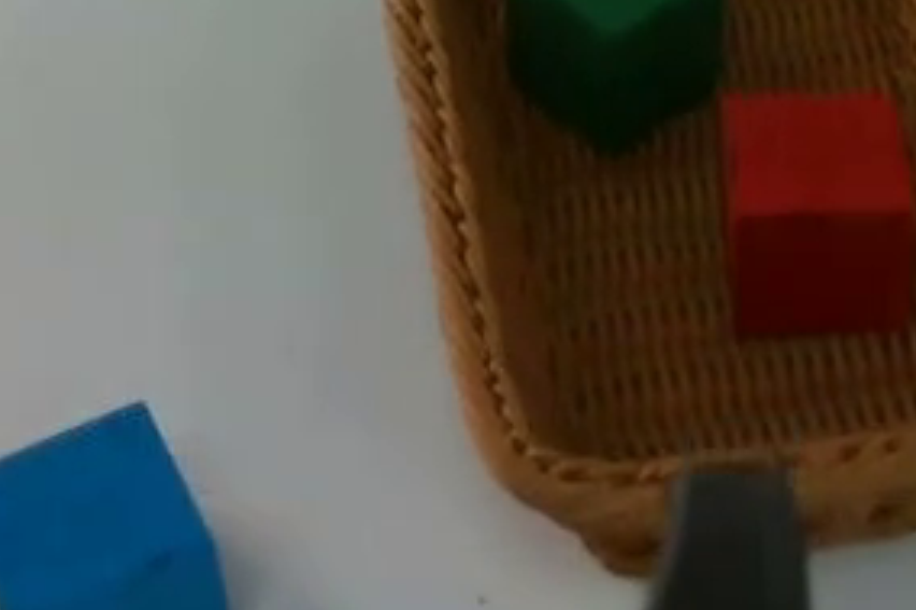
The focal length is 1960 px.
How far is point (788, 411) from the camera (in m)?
0.539
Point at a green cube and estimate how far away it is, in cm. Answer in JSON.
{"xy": [611, 1], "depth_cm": 58.7}
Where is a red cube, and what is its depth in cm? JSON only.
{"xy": [820, 188], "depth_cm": 52.8}
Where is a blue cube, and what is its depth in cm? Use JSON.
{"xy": [88, 534], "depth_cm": 46.5}
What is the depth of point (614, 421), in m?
0.537
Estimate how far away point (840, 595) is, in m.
0.508
